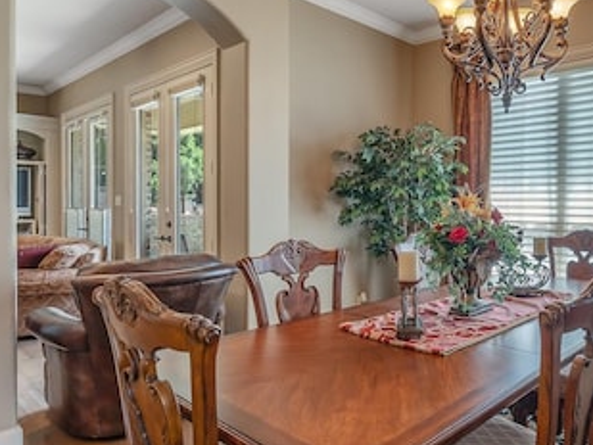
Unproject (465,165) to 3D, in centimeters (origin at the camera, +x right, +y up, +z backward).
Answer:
(146, 49, -412)

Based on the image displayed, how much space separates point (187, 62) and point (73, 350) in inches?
109

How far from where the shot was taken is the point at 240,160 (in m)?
3.60

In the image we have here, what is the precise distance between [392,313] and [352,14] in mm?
3061

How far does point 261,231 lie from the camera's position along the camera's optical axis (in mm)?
3618

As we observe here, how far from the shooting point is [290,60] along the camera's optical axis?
4.03 metres

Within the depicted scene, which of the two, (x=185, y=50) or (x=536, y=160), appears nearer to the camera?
(x=536, y=160)

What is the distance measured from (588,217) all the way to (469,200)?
204cm

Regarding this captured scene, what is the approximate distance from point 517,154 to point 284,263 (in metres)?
2.58

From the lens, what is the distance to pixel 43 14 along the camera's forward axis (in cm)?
532

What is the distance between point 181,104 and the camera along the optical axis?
5.10 m

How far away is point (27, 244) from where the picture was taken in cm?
597

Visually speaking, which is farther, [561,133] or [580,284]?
[561,133]

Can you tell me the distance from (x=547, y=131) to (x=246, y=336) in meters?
3.05

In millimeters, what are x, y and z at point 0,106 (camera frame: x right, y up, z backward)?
(-1290, 536, -2730)

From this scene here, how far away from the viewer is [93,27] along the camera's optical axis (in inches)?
222

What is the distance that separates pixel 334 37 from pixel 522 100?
1.67 m

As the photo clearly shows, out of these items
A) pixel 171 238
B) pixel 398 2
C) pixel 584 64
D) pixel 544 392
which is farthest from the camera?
pixel 171 238

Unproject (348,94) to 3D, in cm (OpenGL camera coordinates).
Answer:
(48, 110, -439)

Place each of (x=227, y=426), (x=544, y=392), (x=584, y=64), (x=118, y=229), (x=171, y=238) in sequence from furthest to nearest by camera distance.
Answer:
(x=118, y=229) → (x=171, y=238) → (x=584, y=64) → (x=227, y=426) → (x=544, y=392)

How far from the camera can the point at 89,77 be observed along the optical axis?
7124 millimetres

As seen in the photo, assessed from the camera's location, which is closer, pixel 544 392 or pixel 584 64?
pixel 544 392

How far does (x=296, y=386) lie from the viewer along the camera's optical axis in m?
1.43
